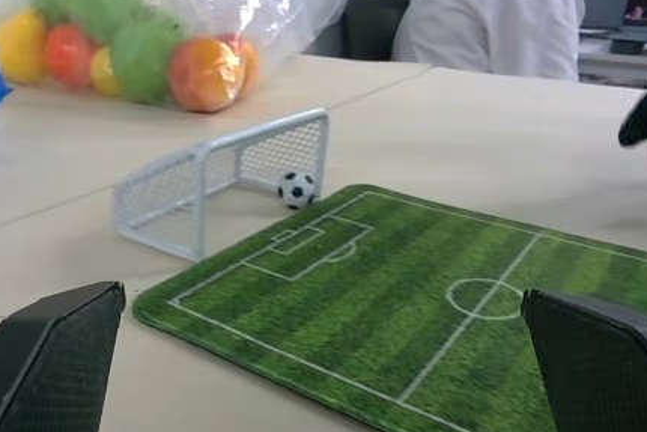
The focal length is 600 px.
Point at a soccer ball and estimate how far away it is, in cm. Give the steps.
Position in the image: (298, 185)
Edge pixels: (277, 191), (315, 191)
Span in pixels = 315 - 277 = 38 px
Actual span ≈ 2.1 cm
Depth = focal length * actual span / span in pixels = 600 * 2.1 / 38 = 33.2 cm
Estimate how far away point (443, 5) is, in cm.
123.2
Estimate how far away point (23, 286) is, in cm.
25.2
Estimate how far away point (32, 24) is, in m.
0.592
